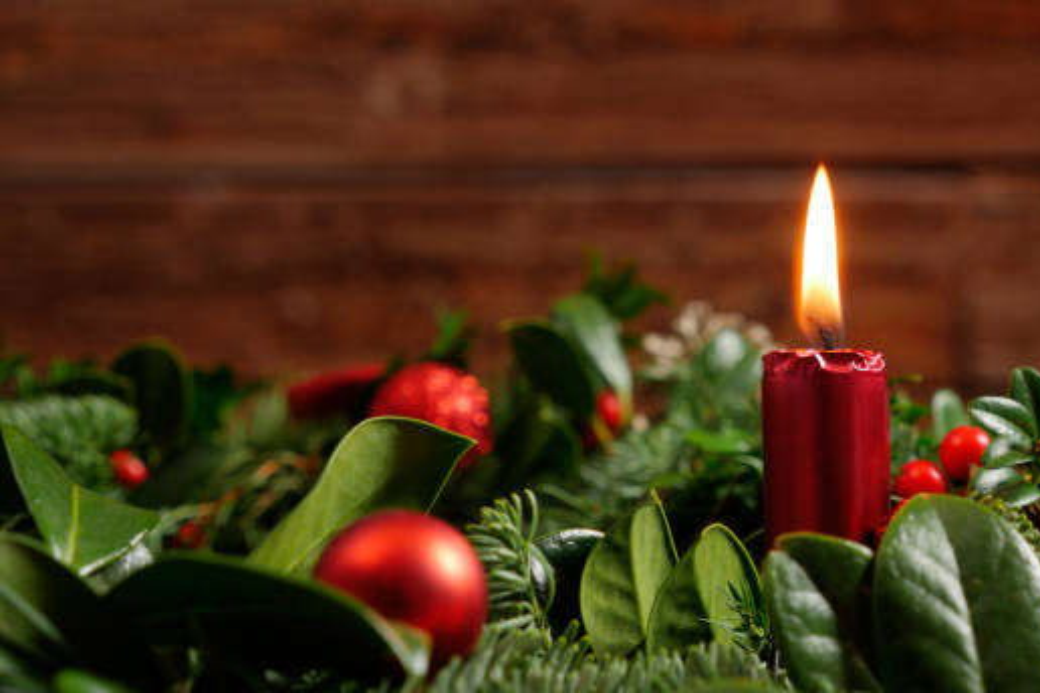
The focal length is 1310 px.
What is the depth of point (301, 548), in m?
0.226
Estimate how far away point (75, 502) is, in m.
0.231
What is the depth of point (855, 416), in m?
0.230
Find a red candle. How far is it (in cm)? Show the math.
Location: (823, 405)
Edges: (819, 168), (827, 530)
Size in pixels = √((827 − 819)² + (530 − 168)²) = 362 px
True size ≈ 6.4 cm
Distance from the camera = focal length × true size / size in pixels = 1310 × 6.4 / 362 = 23.2 cm
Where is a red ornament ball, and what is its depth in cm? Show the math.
Location: (412, 577)
Edges: (339, 532), (484, 619)
Size in pixels = √((484 − 339)² + (619 − 532)²) = 169 px
True size ≈ 2.6 cm
Distance from the camera = focal length × true size / size in pixels = 1310 × 2.6 / 169 = 20.2 cm
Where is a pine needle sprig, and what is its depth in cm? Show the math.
Location: (512, 563)
Edges: (504, 498), (523, 627)
Size in pixels = √((523 − 504)² + (627 − 498)²) = 130 px
True size ≈ 2.5 cm
Distance from the camera = focal length × true size / size in pixels = 1310 × 2.5 / 130 = 25.2 cm
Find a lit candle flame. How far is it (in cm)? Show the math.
Location: (819, 268)
Edges: (819, 166), (825, 347)
Size in pixels = √((825 − 819)² + (347 − 166)²) = 181 px
True size ≈ 3.5 cm
Distance from the camera = focal length × true size / size in pixels = 1310 × 3.5 / 181 = 25.3 cm
